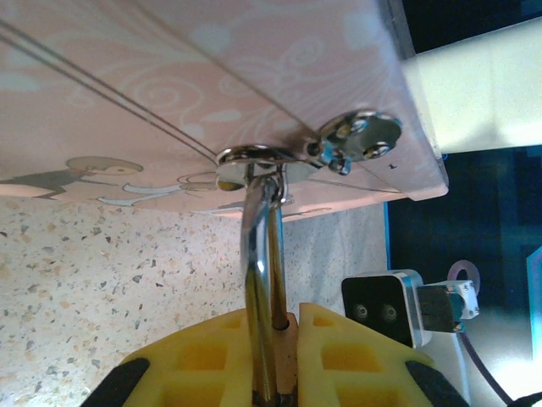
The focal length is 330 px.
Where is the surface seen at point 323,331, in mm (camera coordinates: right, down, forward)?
(12, 29, 74)

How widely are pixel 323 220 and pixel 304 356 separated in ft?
0.833

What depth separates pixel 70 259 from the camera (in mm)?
112

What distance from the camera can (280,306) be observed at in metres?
0.078

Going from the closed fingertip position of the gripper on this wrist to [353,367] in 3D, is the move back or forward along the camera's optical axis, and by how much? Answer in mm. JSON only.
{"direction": "back", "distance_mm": 23}

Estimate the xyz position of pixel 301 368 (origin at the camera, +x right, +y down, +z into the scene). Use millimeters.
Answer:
(6, 31, 62)

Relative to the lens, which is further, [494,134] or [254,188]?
[494,134]

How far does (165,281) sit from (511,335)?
1.962 ft

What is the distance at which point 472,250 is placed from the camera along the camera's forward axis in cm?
55.1

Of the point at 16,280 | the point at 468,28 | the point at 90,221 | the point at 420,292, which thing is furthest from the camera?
the point at 468,28

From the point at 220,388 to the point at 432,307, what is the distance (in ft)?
0.499

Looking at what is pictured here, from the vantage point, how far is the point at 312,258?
0.946ft

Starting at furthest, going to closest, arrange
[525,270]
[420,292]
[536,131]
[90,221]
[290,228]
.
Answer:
[525,270] → [536,131] → [290,228] → [420,292] → [90,221]

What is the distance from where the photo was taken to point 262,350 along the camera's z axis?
0.063 m

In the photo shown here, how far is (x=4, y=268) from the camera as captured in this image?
96mm

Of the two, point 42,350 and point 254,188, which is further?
point 42,350

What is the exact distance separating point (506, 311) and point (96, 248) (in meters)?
0.621

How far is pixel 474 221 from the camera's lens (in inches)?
21.65

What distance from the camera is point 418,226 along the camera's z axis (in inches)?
23.42

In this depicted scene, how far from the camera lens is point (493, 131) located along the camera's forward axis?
0.358m

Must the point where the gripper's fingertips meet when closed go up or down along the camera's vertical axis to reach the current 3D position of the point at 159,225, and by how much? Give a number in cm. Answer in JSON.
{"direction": "up", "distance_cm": 2.4}

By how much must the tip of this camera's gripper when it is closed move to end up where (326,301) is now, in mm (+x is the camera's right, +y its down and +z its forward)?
(51, 58, 217)

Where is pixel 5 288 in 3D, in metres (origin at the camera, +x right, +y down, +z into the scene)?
(-0.078, 0.025, 0.096)

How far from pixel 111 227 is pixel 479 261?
1.946 feet

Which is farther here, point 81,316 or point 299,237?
point 299,237

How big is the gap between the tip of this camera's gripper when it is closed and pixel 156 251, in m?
0.074
